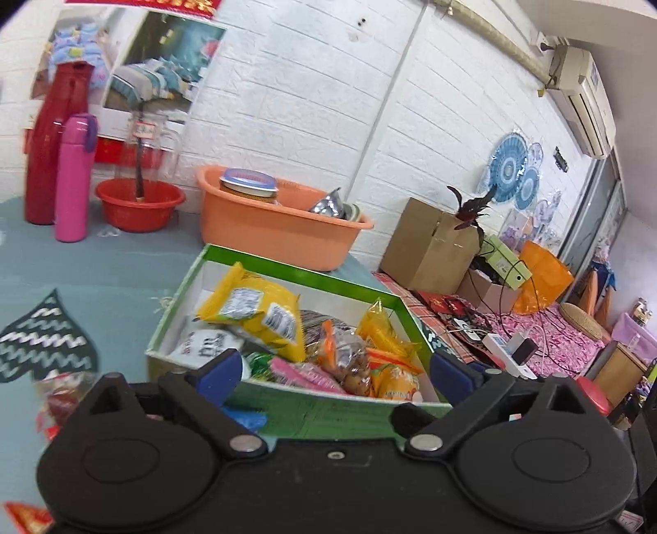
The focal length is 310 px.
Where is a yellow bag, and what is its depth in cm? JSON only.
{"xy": [255, 312], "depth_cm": 27.6}
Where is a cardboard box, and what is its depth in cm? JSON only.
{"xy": [427, 242], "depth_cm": 83.1}
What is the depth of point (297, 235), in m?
0.491
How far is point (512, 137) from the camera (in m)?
0.963
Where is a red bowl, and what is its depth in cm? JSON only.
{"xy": [139, 207], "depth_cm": 40.8}
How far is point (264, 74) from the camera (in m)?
0.532
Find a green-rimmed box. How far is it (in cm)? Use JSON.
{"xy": [283, 267], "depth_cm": 39.1}
